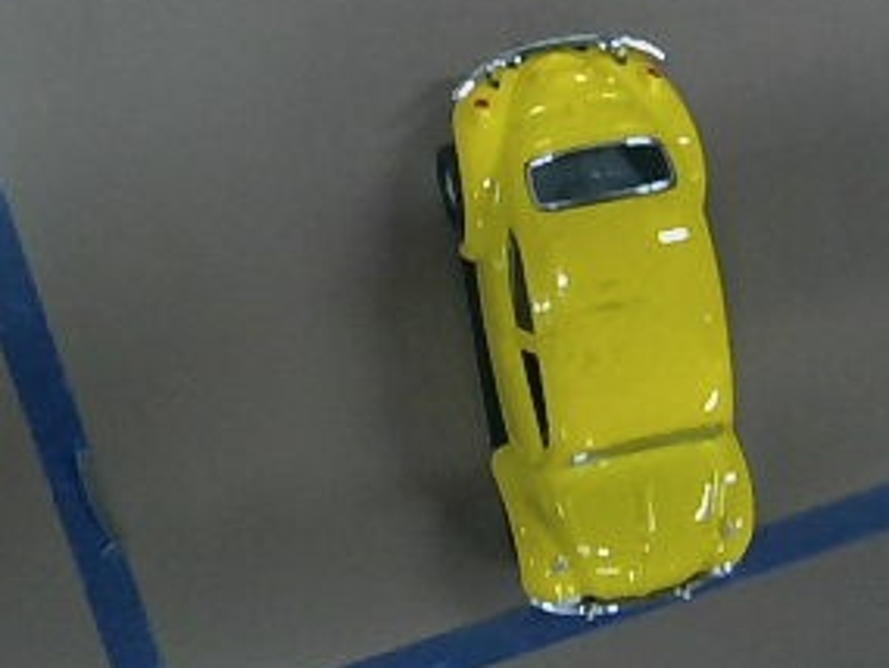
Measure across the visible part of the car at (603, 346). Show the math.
Real span: about 10.9 cm
Edges: (547, 43), (651, 598)
Apparent span = sqrt((651 - 547)^2 + (598 - 43)^2) = 565 px
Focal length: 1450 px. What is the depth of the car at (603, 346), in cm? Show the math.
Depth = focal length * real span / apparent span = 1450 * 10.9 / 565 = 28.0 cm
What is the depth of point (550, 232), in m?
0.256
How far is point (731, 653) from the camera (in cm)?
30.7
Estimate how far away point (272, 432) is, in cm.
29.0
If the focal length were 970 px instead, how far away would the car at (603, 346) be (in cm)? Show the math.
Depth = focal length * real span / apparent span = 970 * 10.9 / 565 = 18.7 cm
